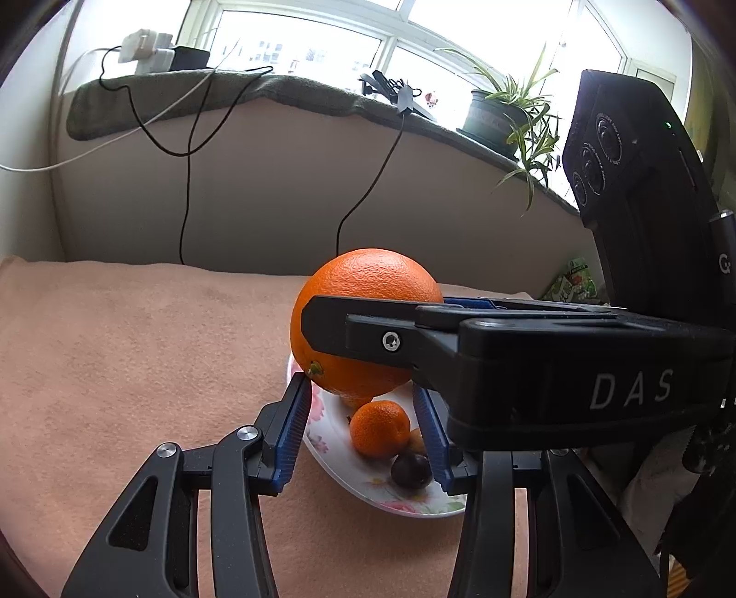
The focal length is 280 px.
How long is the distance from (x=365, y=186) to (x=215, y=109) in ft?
0.770

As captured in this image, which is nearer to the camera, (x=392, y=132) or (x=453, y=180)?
(x=392, y=132)

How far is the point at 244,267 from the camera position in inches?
15.97

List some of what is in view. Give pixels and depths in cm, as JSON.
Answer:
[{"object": "mandarin", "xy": [380, 428], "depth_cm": 15.2}, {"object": "dark plum", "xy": [411, 470], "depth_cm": 13.7}]

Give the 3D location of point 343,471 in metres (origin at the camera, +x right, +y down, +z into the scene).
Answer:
(-0.010, 0.087, 0.131)

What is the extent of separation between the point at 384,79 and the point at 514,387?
1.638ft

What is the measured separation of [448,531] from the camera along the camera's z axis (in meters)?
0.136

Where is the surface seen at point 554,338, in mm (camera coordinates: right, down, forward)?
(31, 5, 38)

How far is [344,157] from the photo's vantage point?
342mm

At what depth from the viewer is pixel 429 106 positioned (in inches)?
35.76

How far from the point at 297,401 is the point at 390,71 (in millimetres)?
1250

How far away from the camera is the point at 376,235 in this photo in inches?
17.23

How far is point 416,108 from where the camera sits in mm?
542

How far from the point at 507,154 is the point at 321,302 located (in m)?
0.535

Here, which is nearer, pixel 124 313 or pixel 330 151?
pixel 124 313

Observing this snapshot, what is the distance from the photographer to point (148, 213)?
0.298m

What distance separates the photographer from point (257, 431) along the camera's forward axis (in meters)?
0.077

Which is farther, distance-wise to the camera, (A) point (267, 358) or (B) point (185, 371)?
(A) point (267, 358)
